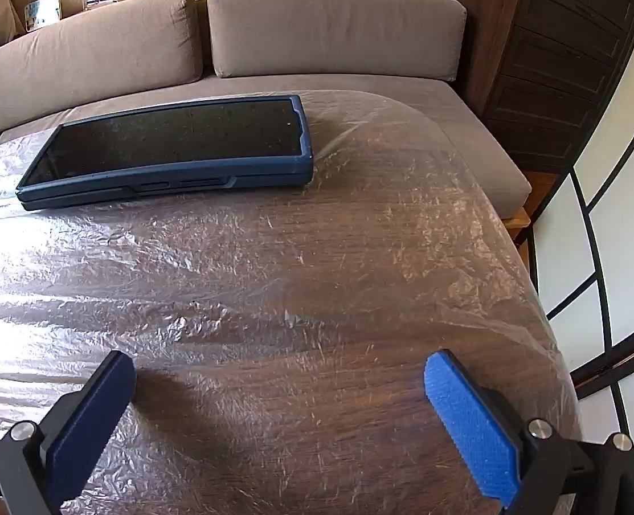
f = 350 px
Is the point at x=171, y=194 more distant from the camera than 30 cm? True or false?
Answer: false
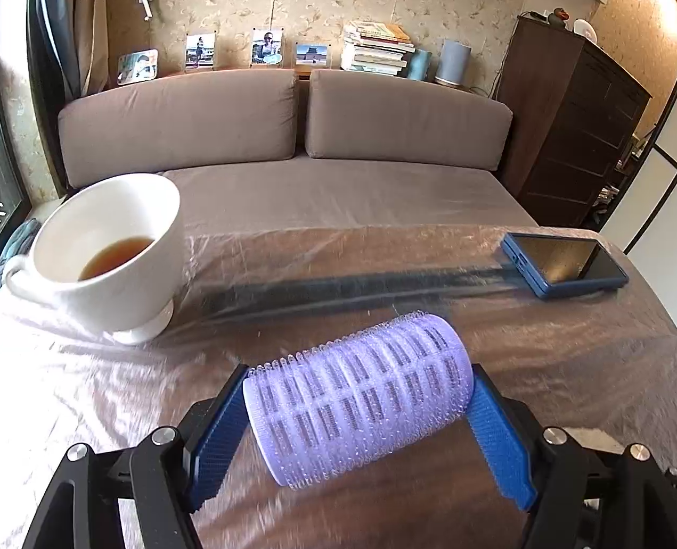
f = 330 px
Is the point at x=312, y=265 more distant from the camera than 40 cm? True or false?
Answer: false
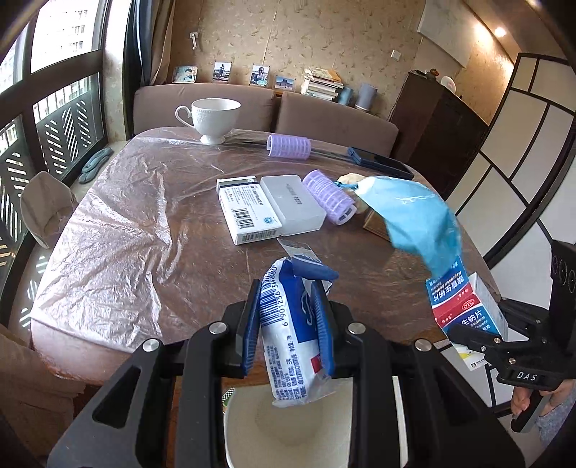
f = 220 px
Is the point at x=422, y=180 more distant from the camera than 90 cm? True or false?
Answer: false
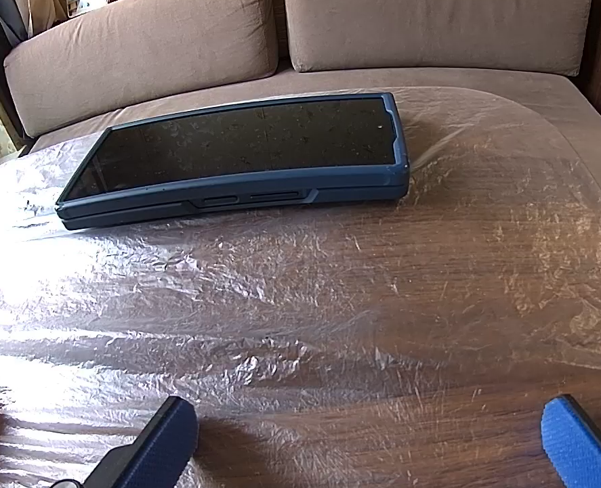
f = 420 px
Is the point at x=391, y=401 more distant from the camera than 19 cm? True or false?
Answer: false
